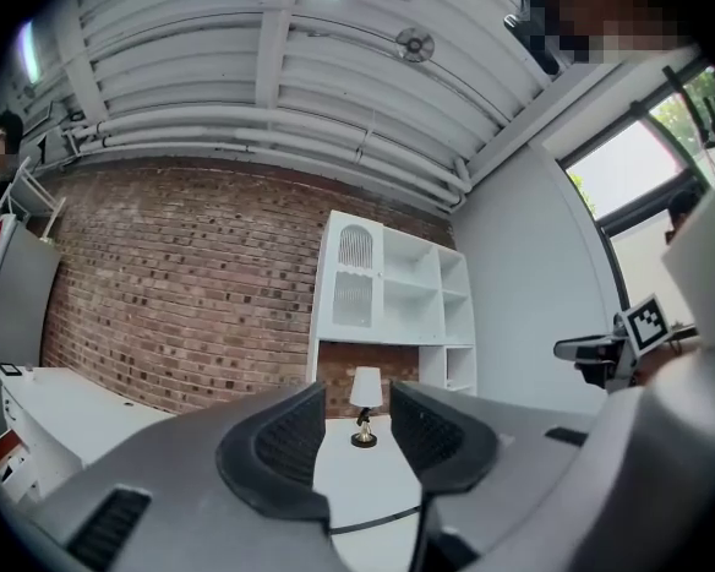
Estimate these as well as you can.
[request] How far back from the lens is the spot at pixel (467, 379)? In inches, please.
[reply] about 40.5 inches
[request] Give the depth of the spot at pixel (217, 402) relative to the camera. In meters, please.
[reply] about 0.751 meters
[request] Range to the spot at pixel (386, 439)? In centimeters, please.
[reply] about 78.3 centimeters
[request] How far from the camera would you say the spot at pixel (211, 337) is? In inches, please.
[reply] about 33.4 inches
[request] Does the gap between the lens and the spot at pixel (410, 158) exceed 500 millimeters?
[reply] yes
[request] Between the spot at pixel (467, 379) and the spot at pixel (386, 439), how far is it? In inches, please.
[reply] about 25.5 inches
